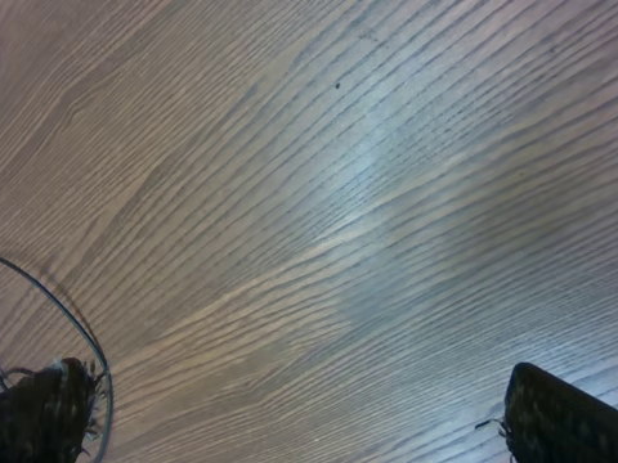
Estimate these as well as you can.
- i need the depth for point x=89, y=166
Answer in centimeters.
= 36
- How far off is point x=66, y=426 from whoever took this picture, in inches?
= 3
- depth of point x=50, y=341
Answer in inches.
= 16
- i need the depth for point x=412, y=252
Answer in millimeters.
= 291
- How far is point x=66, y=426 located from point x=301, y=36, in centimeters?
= 27
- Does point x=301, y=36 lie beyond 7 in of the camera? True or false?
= true
